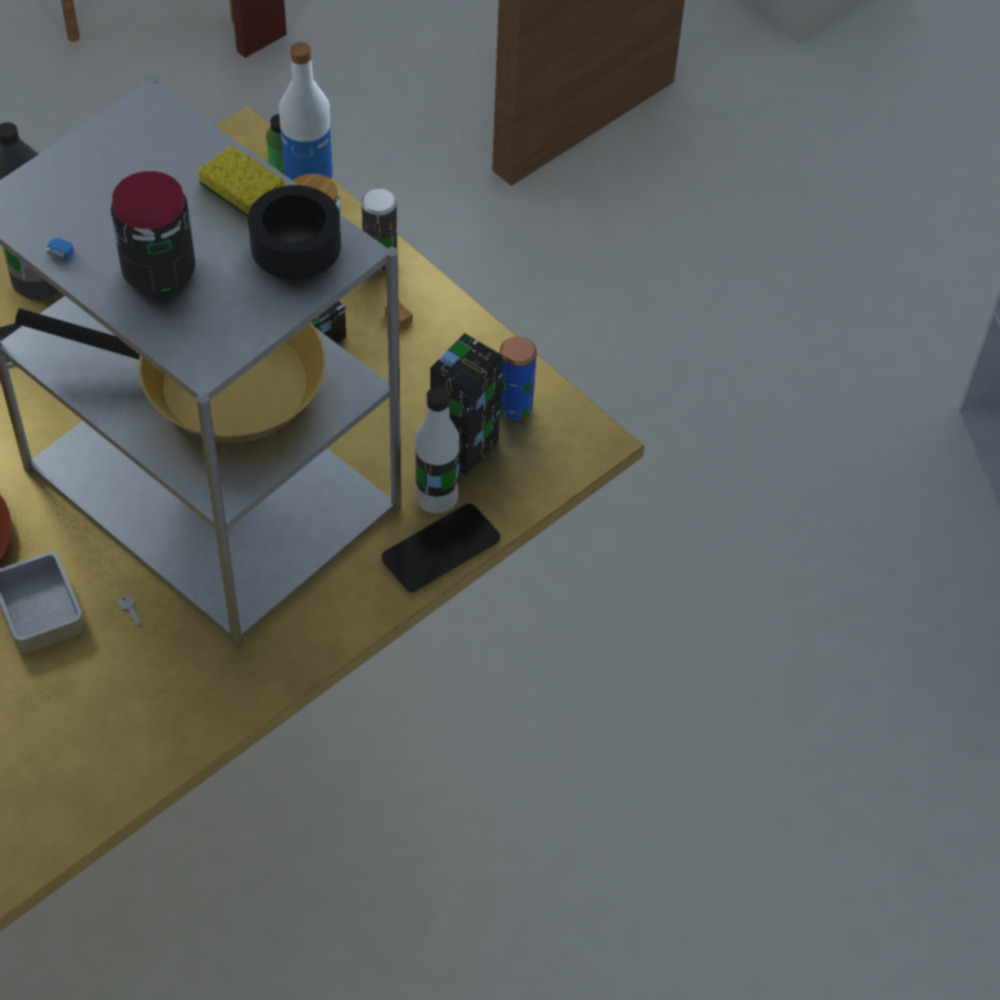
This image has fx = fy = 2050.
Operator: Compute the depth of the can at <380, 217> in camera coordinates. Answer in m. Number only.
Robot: 3.06
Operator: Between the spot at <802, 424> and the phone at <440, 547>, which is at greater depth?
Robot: spot at <802, 424>
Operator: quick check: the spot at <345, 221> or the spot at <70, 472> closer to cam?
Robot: spot at <345, 221>
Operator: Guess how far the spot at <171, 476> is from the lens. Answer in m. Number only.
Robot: 2.59
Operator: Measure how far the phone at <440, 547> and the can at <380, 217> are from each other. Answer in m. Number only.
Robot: 0.54
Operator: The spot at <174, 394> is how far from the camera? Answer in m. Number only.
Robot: 2.66
